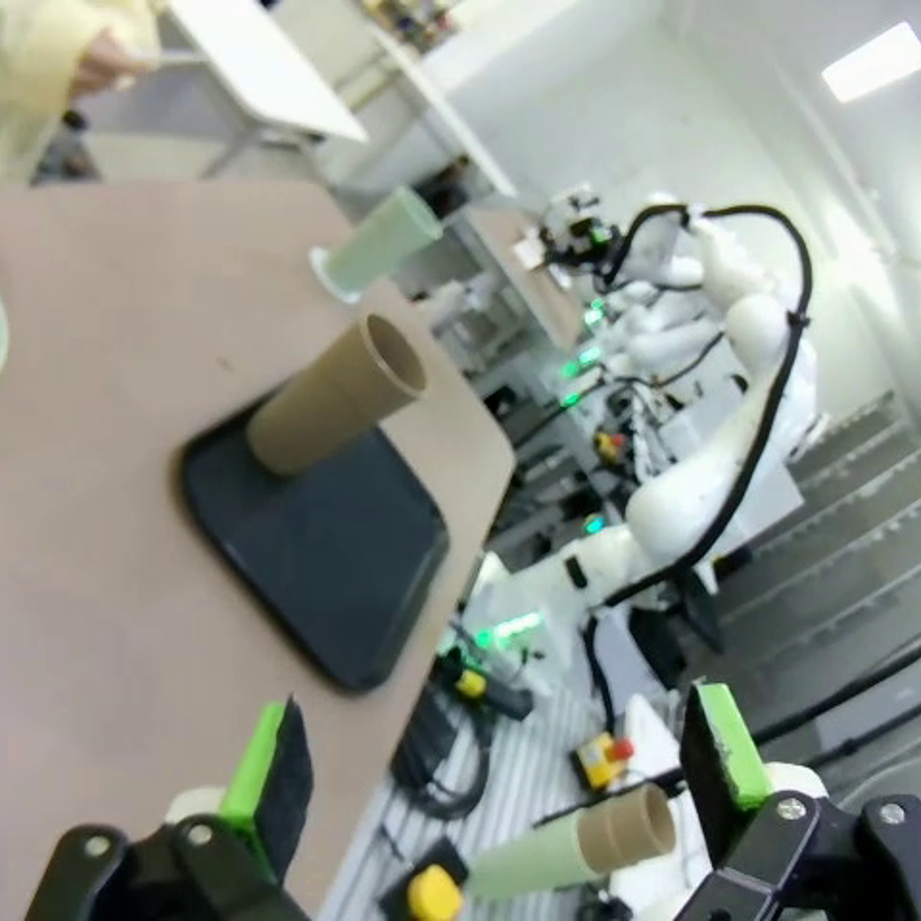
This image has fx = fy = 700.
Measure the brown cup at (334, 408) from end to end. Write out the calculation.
Physical size: about 17.0 cm
Endpoints: (269, 468), (407, 341)
Apparent size = sqrt((407 - 269)^2 + (468 - 341)^2) = 188 px
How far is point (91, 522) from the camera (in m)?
0.434
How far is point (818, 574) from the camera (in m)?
4.113
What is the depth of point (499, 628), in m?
1.073
